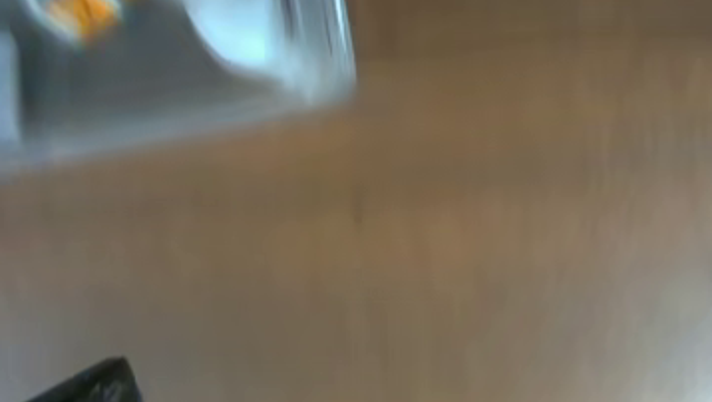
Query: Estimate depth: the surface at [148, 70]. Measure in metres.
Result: Around 0.343m.
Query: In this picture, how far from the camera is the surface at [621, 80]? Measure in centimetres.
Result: I'd say 29.0cm.
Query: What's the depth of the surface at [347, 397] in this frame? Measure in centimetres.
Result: Approximately 33.6cm.
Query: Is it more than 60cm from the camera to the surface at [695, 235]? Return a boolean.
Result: false
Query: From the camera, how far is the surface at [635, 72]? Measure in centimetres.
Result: 28.8cm from the camera.
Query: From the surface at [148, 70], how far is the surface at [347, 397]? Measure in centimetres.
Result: About 19.4cm.
